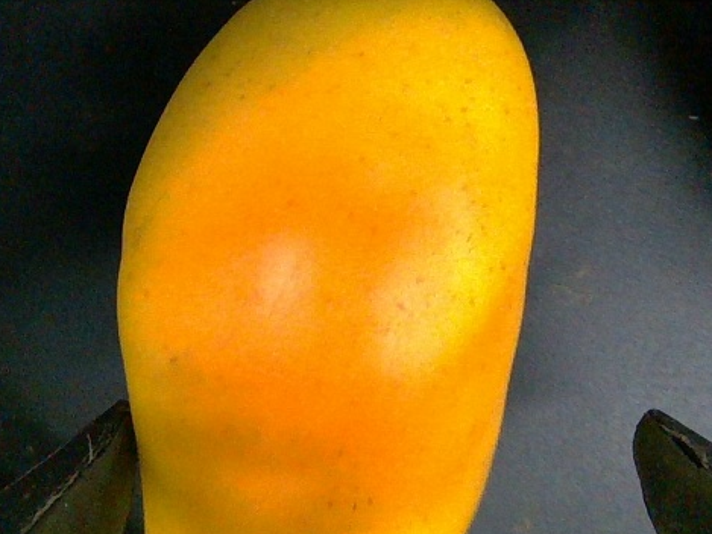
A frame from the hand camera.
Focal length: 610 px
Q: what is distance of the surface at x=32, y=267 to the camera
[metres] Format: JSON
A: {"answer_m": 0.128}
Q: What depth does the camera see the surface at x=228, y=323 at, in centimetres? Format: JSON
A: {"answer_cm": 7.2}
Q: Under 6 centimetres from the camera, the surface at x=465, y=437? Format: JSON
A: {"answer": false}
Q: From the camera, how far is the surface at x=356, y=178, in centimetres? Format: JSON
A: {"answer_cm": 7.1}
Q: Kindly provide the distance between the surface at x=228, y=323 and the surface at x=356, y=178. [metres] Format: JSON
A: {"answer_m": 0.023}
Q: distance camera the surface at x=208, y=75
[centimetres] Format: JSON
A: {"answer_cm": 7.8}
